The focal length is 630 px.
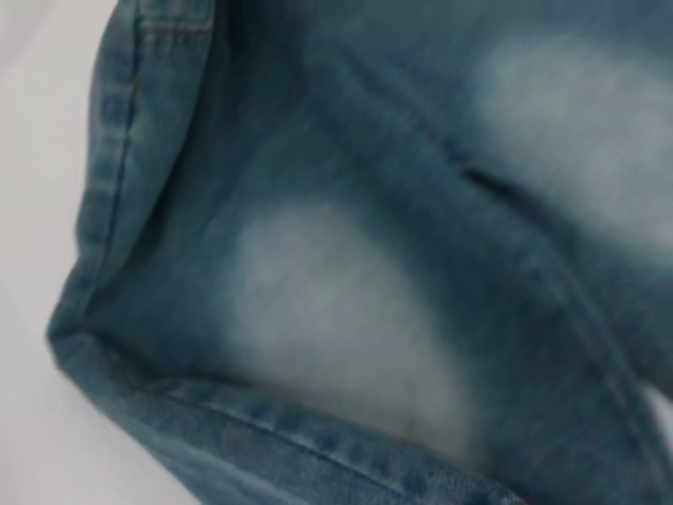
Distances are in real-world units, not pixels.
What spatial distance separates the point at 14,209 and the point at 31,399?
0.124m

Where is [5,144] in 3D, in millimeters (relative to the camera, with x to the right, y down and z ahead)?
(-212, -69, 404)

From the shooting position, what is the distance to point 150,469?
287 millimetres

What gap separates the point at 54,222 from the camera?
14.53 inches

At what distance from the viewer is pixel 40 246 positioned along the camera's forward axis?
1.193 feet

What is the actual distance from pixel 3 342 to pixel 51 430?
6.3 cm

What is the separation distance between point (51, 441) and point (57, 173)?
161 millimetres

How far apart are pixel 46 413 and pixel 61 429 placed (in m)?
0.013

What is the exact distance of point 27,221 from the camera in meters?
0.375

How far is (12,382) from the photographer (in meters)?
0.328

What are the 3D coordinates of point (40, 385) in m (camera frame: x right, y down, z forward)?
(-0.152, 0.066, 0.323)

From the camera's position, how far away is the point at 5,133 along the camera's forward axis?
407 mm

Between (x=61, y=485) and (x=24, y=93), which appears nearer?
(x=61, y=485)

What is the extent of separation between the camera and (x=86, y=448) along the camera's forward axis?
0.300 m

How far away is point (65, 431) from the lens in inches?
12.10

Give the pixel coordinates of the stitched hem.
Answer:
(263, 420)
